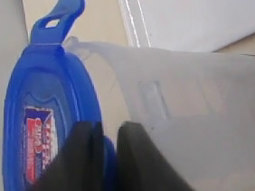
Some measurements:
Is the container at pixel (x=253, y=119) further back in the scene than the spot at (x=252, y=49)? no
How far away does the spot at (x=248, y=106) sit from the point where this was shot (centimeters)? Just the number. 19.5
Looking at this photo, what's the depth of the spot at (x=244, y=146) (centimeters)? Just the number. 18.9
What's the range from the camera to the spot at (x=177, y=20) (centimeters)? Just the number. 35.9
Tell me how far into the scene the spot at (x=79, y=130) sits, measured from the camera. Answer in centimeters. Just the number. 11.2
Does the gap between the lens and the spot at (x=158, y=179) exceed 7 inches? no
